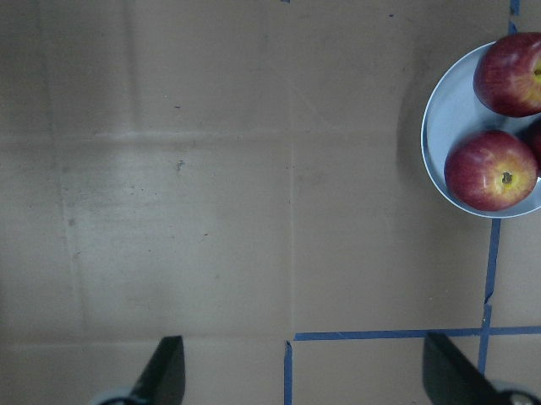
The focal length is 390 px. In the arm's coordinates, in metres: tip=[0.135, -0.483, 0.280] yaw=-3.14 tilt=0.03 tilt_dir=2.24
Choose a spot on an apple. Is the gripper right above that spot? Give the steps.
Apple: at (491, 170)
Spot straight below the gripper: (280, 222)
Error right in the picture ≈ 0.196 m
Error up in the picture ≈ 0.058 m
Picture right, in the arm's axes = (cos(yaw), sin(yaw)) = (cos(-3.14), sin(-3.14)) = (-1.000, -0.002)
Picture up, in the arm's axes = (-sin(yaw), cos(yaw)) = (0.002, -1.000)
Move = error right × picture right + error up × picture up = 0.196 × (-1.000, -0.002) + 0.058 × (0.002, -1.000) = (-0.196, -0.058) m
New position = tip + move = (0.135, -0.483) + (-0.196, -0.058) = (-0.061, -0.541) m
Distance to move = √((-0.196)² + (-0.058)²) = 0.204 m
Lined up (within 0.02 m)? 0.204 ≥ 0.02, so no
